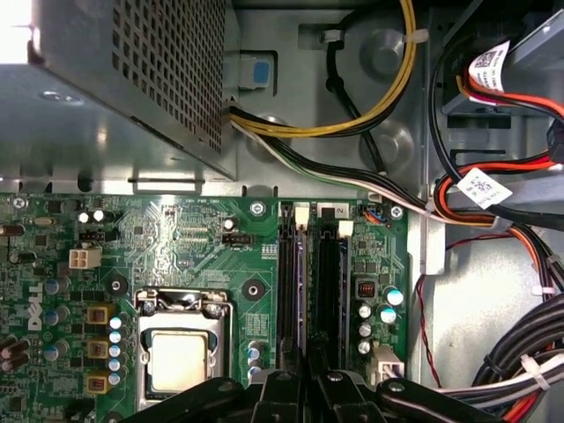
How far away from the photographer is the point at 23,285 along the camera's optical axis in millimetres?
192

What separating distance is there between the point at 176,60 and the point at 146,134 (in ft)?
0.095

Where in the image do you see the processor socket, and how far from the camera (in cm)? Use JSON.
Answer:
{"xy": [181, 360], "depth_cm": 18.1}

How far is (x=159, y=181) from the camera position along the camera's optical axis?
19.3cm

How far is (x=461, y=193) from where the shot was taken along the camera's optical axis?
154 millimetres

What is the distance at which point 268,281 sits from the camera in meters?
0.185

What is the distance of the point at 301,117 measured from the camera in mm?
195

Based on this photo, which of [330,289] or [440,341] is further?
[440,341]

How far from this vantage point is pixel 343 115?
194 mm

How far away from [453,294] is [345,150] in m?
0.101

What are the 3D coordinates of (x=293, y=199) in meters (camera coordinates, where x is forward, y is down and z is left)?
(0.187, -0.009, -0.007)

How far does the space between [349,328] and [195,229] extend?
0.095 m

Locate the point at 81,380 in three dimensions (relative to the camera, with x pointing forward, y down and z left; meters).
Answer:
(0.189, 0.090, 0.109)

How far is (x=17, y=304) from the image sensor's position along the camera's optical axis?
0.192 meters

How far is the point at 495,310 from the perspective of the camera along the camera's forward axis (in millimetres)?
194

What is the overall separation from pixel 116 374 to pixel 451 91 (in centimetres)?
22.6

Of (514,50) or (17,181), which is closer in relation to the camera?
(514,50)

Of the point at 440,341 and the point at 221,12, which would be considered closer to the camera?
the point at 221,12
